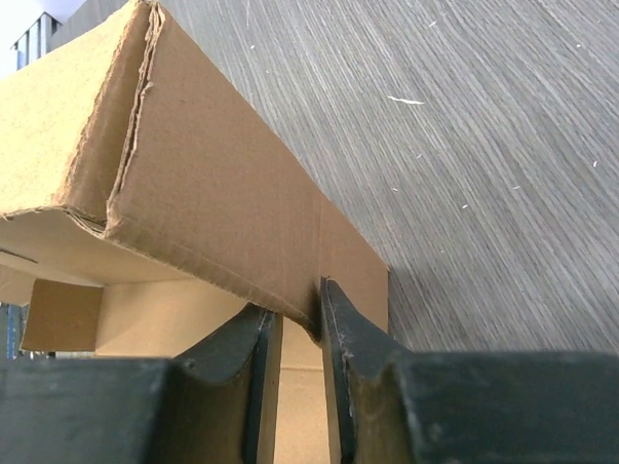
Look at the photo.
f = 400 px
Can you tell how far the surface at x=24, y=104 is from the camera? 10.5 centimetres.
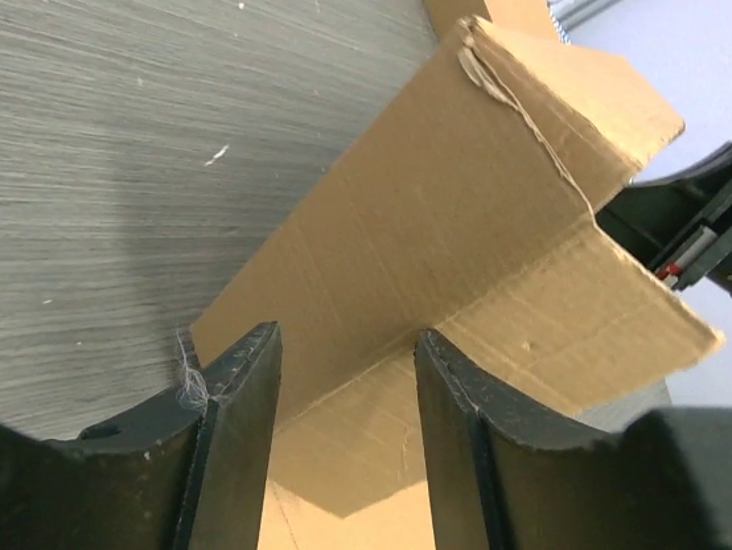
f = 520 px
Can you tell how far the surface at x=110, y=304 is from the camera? 23.4 centimetres.
